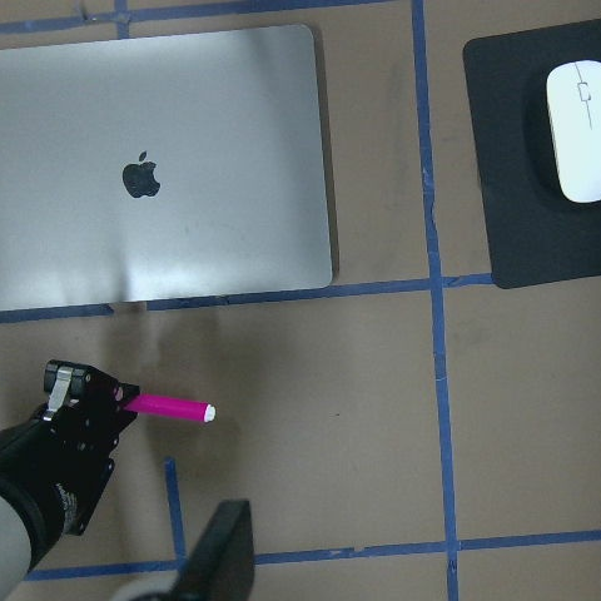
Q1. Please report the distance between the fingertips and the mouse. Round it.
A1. 40 centimeters

